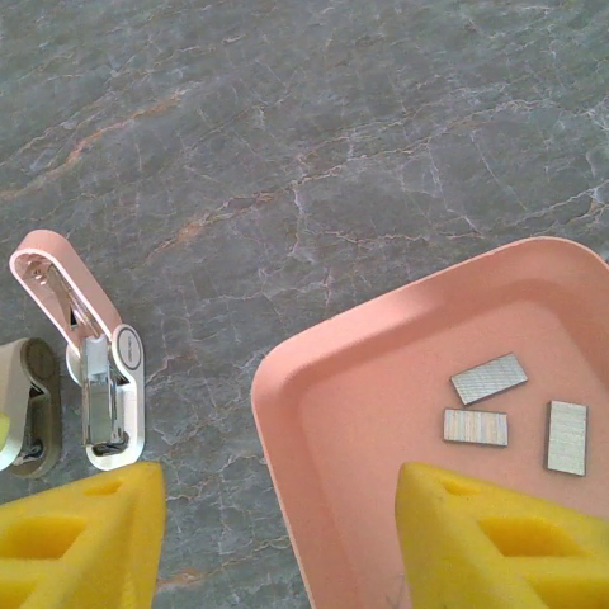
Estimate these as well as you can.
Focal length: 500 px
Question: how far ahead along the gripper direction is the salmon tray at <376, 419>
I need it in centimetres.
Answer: 9.5 centimetres in the pointing direction.

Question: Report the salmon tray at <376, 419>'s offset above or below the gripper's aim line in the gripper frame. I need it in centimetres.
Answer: It's 6.2 centimetres down.

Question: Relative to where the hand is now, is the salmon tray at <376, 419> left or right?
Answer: I'm going with right.

